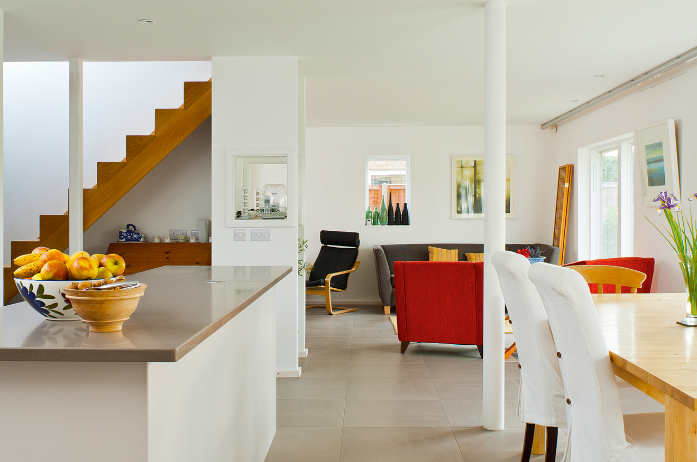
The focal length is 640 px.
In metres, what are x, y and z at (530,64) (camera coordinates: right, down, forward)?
(1.47, -1.35, 5.26)

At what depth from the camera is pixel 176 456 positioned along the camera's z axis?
4.96 feet

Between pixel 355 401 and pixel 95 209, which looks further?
pixel 95 209

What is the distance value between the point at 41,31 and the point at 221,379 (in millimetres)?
3292

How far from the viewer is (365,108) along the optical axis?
7387mm

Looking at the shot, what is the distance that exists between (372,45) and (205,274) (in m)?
2.30

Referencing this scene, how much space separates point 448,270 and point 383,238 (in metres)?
3.59

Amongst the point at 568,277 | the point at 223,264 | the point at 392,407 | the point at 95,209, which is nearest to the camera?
the point at 568,277

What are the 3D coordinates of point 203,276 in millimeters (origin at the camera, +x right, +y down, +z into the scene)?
(-690, 219, 3014)

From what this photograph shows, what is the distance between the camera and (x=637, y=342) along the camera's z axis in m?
2.11

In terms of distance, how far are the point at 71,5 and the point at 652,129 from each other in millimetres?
4767

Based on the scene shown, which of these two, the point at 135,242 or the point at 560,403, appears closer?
the point at 560,403

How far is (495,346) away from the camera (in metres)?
3.60

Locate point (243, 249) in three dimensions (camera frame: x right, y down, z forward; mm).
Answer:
(-809, 146, 4884)

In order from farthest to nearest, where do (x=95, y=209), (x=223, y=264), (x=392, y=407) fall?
1. (x=95, y=209)
2. (x=223, y=264)
3. (x=392, y=407)

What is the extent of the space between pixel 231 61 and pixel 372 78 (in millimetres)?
1403

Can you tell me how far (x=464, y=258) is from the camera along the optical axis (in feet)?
28.6

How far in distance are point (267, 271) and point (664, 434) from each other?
1.99 metres

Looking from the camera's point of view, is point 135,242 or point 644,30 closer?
point 644,30

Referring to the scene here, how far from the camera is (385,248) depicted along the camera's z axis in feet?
28.2

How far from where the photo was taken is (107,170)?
19.2ft

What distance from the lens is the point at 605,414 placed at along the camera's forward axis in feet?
6.08

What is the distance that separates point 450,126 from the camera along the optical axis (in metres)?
9.00
